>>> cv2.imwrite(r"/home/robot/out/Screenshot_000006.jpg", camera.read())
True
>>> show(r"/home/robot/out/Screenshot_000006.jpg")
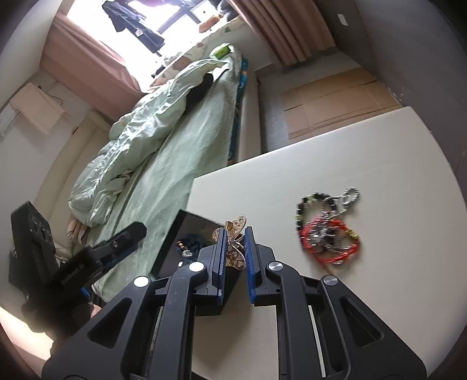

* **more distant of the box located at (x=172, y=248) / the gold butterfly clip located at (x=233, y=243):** the box
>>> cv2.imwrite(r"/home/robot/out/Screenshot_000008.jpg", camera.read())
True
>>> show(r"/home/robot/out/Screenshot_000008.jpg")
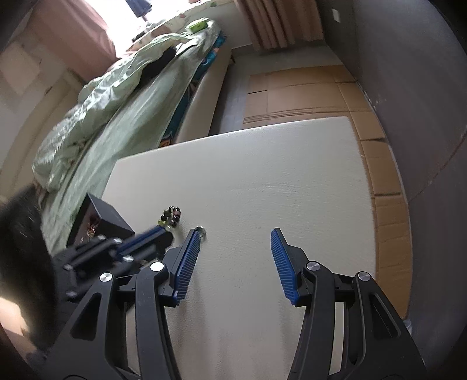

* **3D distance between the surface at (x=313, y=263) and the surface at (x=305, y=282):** 0.011 m
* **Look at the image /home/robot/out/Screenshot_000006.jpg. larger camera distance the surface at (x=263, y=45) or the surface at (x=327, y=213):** the surface at (x=263, y=45)
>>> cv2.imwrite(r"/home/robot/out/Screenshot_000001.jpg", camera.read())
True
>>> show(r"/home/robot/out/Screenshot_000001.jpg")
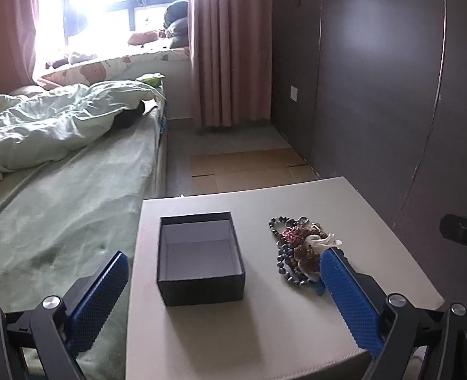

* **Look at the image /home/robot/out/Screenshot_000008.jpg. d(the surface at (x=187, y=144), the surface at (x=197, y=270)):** 0.182 m
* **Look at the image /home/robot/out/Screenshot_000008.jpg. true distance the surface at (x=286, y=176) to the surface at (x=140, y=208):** 0.209 m
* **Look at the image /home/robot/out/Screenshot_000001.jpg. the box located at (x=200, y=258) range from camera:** 0.356 m
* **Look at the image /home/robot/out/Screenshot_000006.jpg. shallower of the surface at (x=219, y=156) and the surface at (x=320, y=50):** the surface at (x=219, y=156)
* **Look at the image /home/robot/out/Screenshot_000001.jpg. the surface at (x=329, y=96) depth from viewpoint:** 1.101 m
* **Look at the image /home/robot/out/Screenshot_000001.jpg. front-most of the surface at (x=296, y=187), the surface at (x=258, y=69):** the surface at (x=296, y=187)
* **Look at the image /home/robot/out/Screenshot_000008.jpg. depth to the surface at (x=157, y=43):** 0.522 m
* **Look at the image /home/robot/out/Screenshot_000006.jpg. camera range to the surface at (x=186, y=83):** 0.671 m
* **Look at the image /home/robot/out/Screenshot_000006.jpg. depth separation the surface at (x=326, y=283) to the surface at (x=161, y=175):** 0.457 m
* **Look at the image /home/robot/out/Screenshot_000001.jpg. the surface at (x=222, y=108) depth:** 1.749 m
